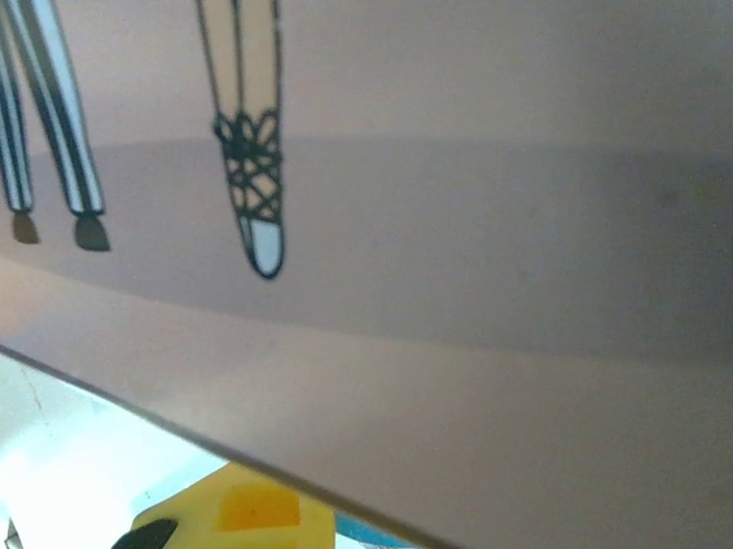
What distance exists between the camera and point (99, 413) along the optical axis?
30.0 cm

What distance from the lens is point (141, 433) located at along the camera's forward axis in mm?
271

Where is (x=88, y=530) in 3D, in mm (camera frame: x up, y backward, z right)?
(-196, -393, -213)

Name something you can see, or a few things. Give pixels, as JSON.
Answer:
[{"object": "tiny teal padlock", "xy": [359, 530]}, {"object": "box", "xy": [484, 219]}]

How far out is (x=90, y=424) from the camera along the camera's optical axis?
31.5 centimetres

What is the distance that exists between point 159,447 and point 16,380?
7.57 inches

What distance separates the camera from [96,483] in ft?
1.135

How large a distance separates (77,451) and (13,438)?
143mm

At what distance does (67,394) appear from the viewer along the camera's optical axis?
0.322 m

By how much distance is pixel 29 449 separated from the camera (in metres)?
0.422

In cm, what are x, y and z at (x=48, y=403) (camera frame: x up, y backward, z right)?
(-8.8, -35.1, -21.8)

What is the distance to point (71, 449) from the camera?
1.164 feet

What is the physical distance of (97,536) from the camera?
0.385 m
